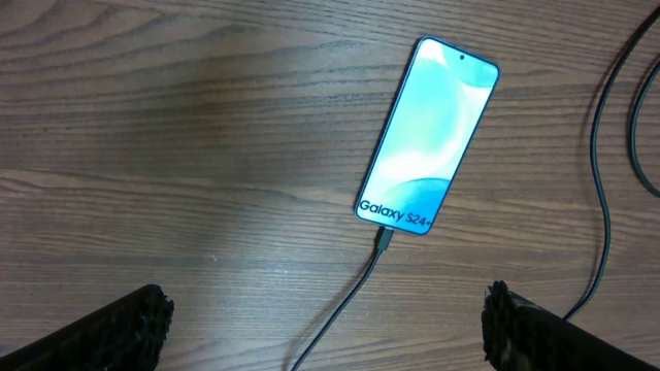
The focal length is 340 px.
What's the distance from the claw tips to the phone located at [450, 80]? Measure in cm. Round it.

The straight-line distance between the gripper tips and the phone is 24 cm.

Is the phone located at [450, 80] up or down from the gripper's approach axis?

For pointing at the phone located at [450, 80], the required vertical shift in the gripper frame is up.

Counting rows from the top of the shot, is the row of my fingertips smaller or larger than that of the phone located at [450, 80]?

The row number is larger for the fingertips.

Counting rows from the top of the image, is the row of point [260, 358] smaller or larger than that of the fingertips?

The row number is larger for point [260, 358].

